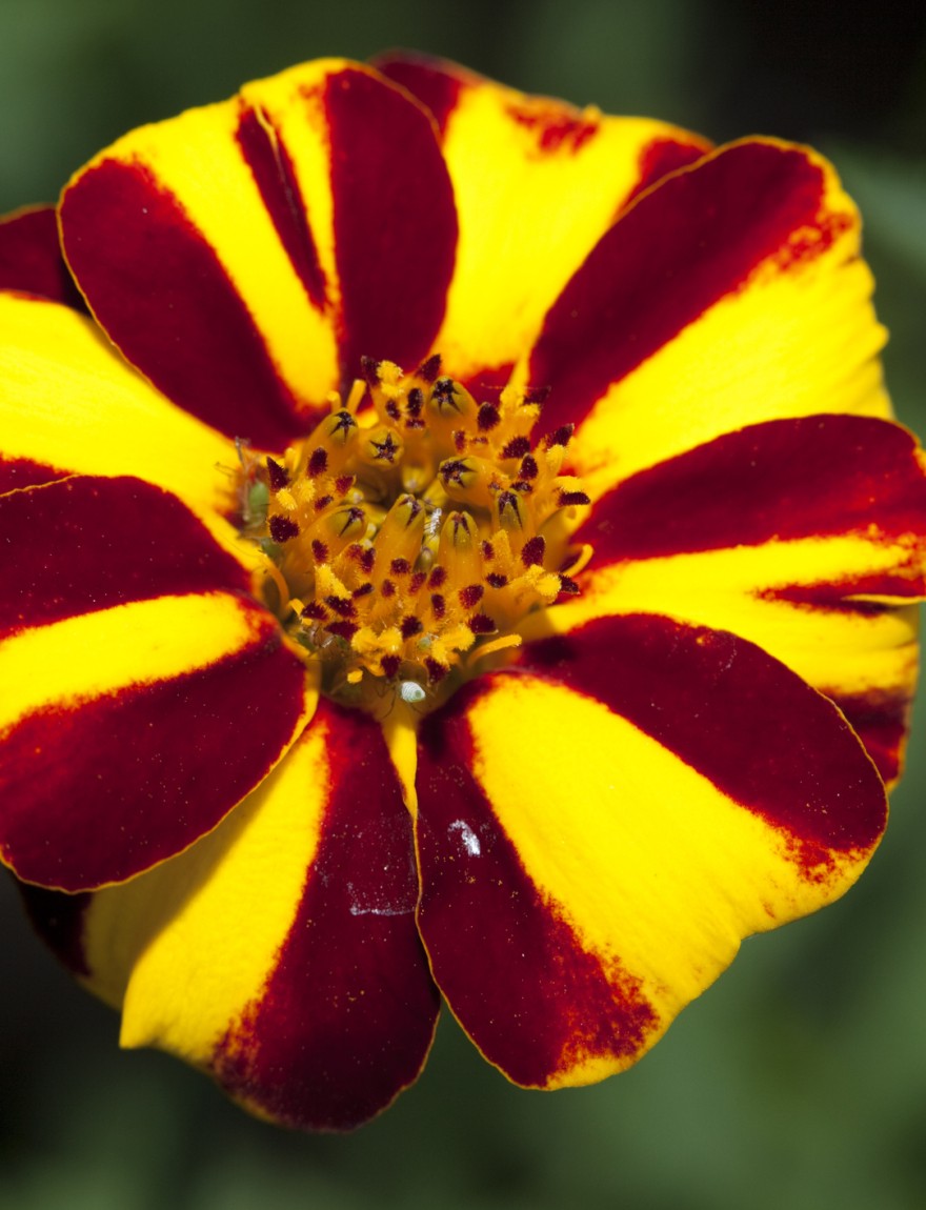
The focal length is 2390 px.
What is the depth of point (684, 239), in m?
0.100
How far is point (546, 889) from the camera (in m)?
0.091
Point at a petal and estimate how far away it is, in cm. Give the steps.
Position in the image: (625, 837)
Endpoints: (447, 996), (799, 680)
Size in the image = √((799 − 447)² + (996 − 680)²) = 473 px
Real size ≈ 1.8 cm
Depth = focal length × real size / size in the image = 2390 × 1.8 / 473 = 9.1 cm
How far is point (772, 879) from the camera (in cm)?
9.1
